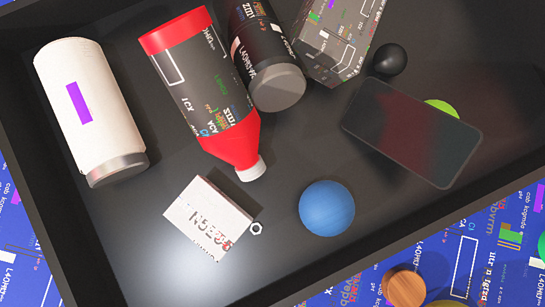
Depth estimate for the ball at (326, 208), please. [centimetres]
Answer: roughly 38.7 cm
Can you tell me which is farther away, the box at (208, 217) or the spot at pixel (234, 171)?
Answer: the spot at pixel (234, 171)
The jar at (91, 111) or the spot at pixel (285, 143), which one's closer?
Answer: the jar at (91, 111)
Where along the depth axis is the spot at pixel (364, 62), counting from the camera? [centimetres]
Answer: roughly 46.9 cm
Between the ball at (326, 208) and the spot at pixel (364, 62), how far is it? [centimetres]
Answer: roughly 19.7 cm
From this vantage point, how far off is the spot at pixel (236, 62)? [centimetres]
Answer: roughly 38.3 cm
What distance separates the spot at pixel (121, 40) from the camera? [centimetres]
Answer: roughly 46.3 cm
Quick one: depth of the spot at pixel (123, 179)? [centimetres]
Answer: roughly 42.7 cm
